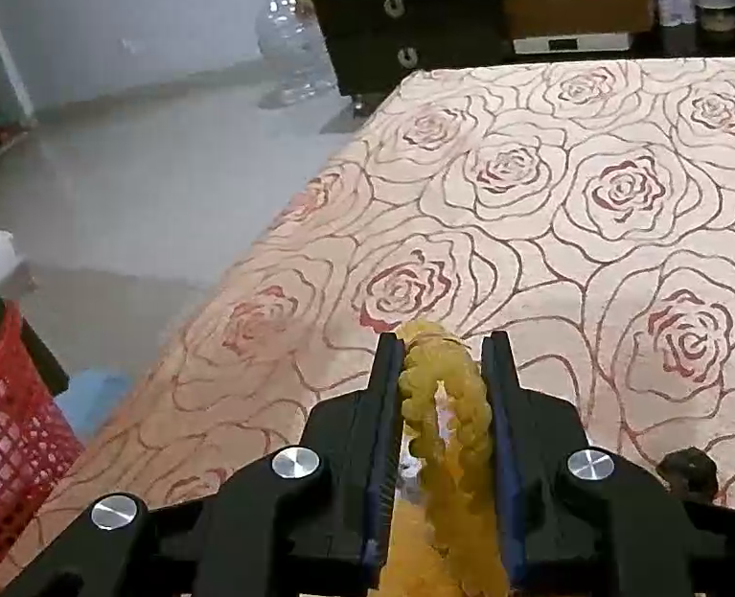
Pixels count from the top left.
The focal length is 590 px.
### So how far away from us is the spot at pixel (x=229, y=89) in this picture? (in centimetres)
231.1 cm

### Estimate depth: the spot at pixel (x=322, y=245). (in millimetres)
430 mm

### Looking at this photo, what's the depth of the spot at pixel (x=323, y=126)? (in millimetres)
1681 mm

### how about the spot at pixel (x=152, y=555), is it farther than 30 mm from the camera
Yes

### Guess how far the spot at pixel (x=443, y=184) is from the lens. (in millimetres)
443 mm

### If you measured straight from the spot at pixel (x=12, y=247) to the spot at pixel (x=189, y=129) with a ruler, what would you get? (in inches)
60.2 in

